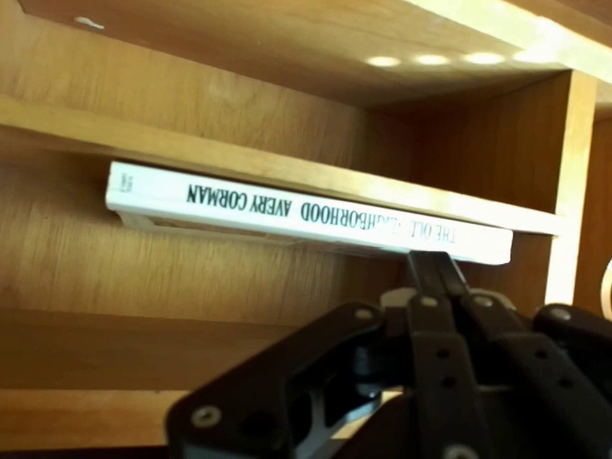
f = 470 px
Question: i need the depth for the book @ <217, 199>
Give it in millimeters.
Answer: Roughly 175 mm.

Question: Tell me the distance from the camera to the upright partition @ <567, 160>. Give it in millimeters.
Answer: Roughly 222 mm.

Question: Which is at a greater distance from the camera, the spot at pixel <46, 331> or the shelf @ <185, 147>?
Answer: The spot at pixel <46, 331>.

Question: how far is it the upright partition @ <567, 160> to the shelf @ <185, 147>
Give it in millimeters.
Answer: Roughly 180 mm.

Question: Which one is farther, camera-wise: the spot at pixel <55, 271> or the spot at pixel <67, 168>?
Answer: The spot at pixel <55, 271>.

